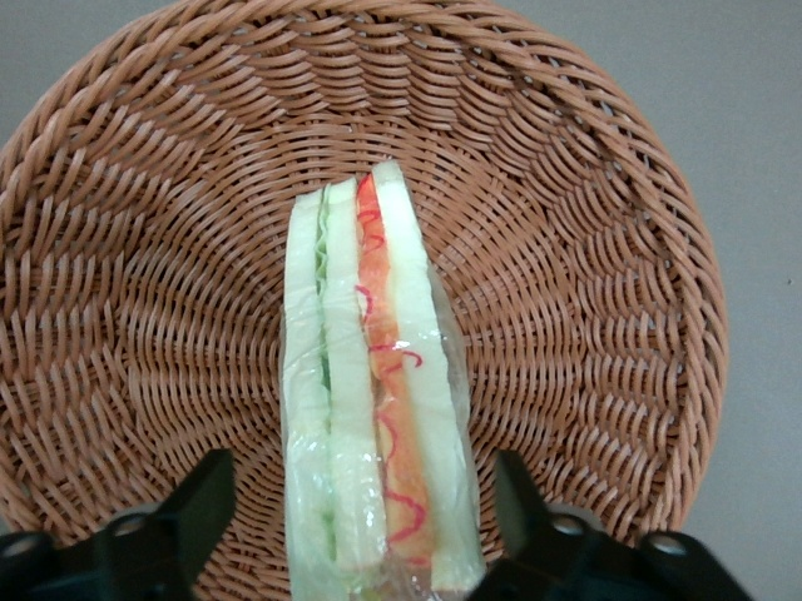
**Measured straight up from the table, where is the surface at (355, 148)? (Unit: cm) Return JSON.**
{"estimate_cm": 1.5}

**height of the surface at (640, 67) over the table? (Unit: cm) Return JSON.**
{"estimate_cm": 0.0}

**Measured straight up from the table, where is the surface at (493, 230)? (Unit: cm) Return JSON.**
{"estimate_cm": 1.8}

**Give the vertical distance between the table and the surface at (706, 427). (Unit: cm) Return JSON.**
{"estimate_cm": 6.0}

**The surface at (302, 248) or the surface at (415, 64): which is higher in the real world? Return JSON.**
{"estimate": "surface at (302, 248)"}

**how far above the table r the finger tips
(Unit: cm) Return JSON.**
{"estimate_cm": 8.1}

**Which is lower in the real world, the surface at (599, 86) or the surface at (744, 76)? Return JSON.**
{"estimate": "surface at (744, 76)"}

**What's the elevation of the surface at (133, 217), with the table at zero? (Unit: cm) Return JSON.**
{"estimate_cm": 1.8}

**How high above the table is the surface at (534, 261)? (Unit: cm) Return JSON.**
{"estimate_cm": 1.8}

